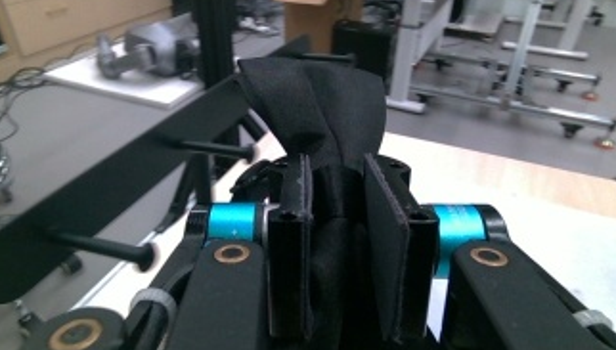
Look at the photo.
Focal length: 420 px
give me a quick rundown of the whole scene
A black robot gripper is in the foreground with dark cloth between its fingers, over a light tabletop. A black bar with pegs sticking out runs along the left side, with a grey device on a white surface behind it. The background is a blurry lab or workshop with a grey floor and white-framed tables on casters.
Work out whether pixel (194, 90) or pixel (291, 306) is the more distant one.
pixel (194, 90)
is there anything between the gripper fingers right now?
Yes, a piece of black fabric is bunched between the two fingers, with its wider end fanning out above them.
Out of pixel (530, 48) and the crossbar seen at (110, 199), which is closer in?
the crossbar seen at (110, 199)
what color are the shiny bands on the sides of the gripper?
They're a bright teal blue.
From where this photo was taken, how far away is pixel (460, 20)?
3.08m
Depth check: which is nearer the camera, pixel (297, 25) or pixel (563, 282)?
pixel (563, 282)
